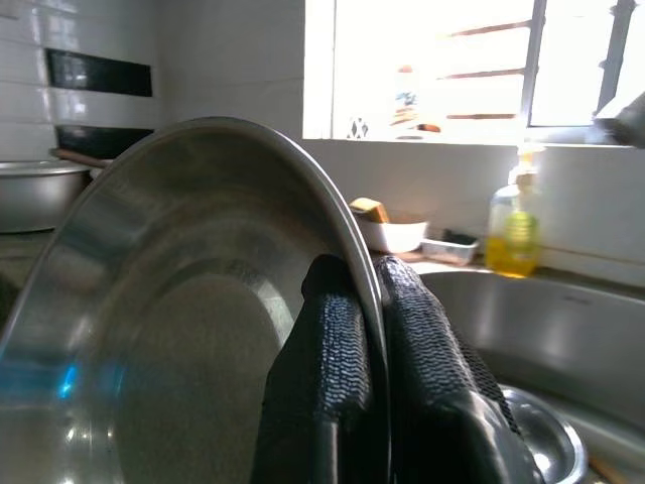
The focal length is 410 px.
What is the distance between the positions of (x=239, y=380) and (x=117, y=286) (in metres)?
0.076

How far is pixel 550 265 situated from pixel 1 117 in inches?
48.50

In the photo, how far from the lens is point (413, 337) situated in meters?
0.067

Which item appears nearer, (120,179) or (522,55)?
(120,179)

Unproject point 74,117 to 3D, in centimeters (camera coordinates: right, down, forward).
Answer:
(-67.6, -32.5, 110.3)

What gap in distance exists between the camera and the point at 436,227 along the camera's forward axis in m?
0.750

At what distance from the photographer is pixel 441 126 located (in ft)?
3.154

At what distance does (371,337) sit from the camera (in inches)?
2.86

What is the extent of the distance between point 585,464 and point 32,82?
4.372 feet

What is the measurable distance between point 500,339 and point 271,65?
76.0 cm

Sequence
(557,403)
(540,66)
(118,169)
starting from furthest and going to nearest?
(540,66)
(557,403)
(118,169)

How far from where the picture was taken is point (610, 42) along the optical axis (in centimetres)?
61.0

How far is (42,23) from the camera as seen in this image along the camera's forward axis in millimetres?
1017

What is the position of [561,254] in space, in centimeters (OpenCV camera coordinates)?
(36.5, 2.6, 62.5)

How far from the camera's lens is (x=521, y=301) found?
0.608 metres

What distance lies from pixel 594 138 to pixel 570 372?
35.3 cm

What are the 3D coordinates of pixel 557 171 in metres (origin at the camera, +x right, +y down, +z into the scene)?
(0.351, -0.098, 0.611)

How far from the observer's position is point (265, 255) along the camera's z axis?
147 mm

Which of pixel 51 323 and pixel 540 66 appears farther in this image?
pixel 540 66

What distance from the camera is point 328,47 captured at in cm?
93.7

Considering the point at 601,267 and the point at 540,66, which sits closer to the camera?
the point at 601,267

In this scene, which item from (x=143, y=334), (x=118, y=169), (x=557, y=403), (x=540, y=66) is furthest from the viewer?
(x=540, y=66)

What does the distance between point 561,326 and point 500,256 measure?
0.127m
